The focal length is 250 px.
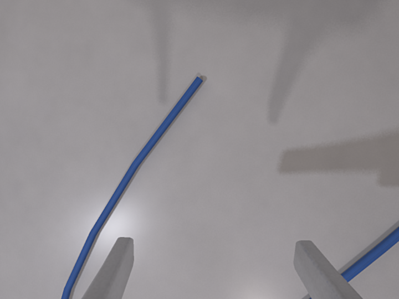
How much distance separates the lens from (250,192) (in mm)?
178

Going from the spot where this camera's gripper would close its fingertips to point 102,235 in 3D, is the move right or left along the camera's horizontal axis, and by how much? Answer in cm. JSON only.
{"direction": "left", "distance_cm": 8.2}

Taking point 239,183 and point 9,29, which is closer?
point 239,183

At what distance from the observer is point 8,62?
22.0cm

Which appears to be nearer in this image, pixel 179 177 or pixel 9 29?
pixel 179 177

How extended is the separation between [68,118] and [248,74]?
0.487 feet

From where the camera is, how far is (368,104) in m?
0.166

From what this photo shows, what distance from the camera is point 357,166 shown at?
0.166 metres

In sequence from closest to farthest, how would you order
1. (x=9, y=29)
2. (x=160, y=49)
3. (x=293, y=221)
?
(x=293, y=221) < (x=160, y=49) < (x=9, y=29)

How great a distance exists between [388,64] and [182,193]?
0.540ft

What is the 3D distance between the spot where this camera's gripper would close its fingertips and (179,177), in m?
0.095

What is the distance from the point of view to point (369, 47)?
0.550 ft

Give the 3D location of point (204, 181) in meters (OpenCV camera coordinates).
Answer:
(0.003, 0.024, 0.184)

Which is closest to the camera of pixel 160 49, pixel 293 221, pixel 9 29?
pixel 293 221

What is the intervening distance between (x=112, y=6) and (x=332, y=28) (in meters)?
0.168

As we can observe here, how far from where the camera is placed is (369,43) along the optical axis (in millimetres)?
168

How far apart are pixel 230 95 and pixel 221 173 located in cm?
5.7

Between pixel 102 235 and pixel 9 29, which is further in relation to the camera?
pixel 9 29

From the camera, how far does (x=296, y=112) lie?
0.572 feet

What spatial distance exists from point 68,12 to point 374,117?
24.9 centimetres

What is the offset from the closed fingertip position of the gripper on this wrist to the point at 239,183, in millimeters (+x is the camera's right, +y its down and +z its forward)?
(23, -15, 83)

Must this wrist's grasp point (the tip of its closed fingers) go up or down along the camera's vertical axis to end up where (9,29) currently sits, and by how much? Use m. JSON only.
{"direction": "up", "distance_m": 0.146}

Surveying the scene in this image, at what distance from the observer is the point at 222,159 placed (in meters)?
0.182

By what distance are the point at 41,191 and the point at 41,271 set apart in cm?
6.4

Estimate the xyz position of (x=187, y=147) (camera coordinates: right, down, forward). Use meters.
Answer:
(-0.008, -0.002, 0.188)

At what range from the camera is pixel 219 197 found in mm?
182

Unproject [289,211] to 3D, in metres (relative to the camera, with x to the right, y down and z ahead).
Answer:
(0.062, 0.042, 0.172)
